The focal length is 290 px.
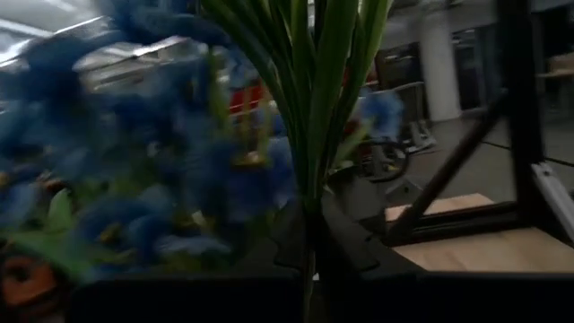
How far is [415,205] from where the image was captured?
50.8cm

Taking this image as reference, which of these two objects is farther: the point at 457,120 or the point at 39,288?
the point at 457,120

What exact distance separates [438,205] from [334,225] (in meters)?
0.593

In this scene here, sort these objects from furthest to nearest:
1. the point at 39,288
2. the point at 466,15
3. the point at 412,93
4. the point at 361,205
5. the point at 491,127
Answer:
the point at 466,15
the point at 412,93
the point at 39,288
the point at 491,127
the point at 361,205

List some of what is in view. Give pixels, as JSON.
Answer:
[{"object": "green stems", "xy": [314, 100]}]

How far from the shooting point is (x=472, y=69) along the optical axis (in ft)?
12.816

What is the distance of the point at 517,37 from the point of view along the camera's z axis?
0.427 metres

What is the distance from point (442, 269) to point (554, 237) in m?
0.176

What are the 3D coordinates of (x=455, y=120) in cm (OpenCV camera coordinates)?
(235.3, -61.5, 408.3)

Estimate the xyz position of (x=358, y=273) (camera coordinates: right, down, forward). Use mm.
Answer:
(15, 23, 61)

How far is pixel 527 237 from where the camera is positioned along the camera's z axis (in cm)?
44.4

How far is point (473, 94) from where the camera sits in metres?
3.956

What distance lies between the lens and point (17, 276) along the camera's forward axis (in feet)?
6.823

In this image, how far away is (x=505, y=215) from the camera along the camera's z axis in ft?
1.614

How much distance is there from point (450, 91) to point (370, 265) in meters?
4.698

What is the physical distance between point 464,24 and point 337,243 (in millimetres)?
4852

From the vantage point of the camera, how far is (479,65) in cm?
387.6
